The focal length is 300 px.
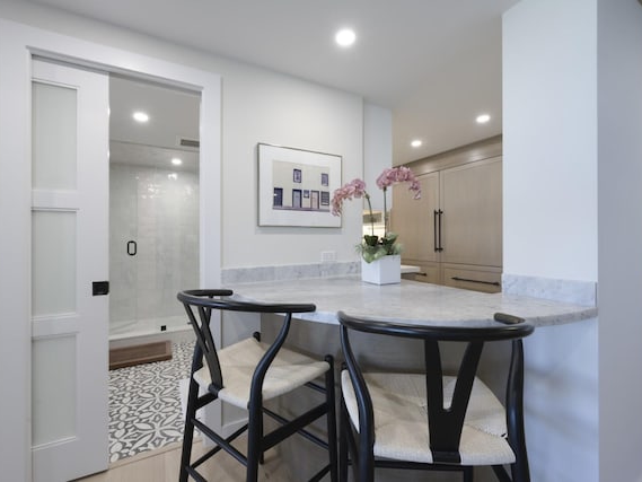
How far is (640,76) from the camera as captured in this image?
1.43 meters

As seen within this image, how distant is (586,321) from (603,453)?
0.50 meters

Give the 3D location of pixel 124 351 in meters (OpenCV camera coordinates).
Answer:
(-2.10, 1.18, 3.13)

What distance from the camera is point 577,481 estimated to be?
1.21m

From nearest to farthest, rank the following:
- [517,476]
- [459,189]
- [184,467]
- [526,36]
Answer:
[517,476] → [184,467] → [526,36] → [459,189]

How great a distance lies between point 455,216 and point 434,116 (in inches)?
55.2

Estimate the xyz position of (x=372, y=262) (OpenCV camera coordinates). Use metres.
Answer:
(0.30, 0.13, 1.78)

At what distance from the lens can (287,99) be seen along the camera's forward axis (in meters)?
2.15

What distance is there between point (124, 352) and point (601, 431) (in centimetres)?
373

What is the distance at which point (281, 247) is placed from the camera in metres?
2.12

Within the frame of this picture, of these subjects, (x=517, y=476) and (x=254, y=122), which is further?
(x=254, y=122)

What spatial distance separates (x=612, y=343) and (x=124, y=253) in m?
4.64

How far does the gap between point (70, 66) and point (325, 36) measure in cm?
138

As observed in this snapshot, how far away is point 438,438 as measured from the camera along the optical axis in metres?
0.76

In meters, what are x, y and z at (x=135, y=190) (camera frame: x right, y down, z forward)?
(-2.53, -0.69, 4.00)

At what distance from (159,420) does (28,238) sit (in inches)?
56.5

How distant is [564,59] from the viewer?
1.29 metres

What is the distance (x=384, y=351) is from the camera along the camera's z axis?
124 centimetres

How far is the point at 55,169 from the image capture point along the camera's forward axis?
1.51 meters

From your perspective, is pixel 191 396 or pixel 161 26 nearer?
pixel 191 396

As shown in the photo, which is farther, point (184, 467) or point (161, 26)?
point (161, 26)

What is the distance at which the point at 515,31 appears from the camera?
1.50m

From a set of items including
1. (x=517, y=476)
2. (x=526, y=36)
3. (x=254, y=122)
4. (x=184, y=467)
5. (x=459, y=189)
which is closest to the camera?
(x=517, y=476)
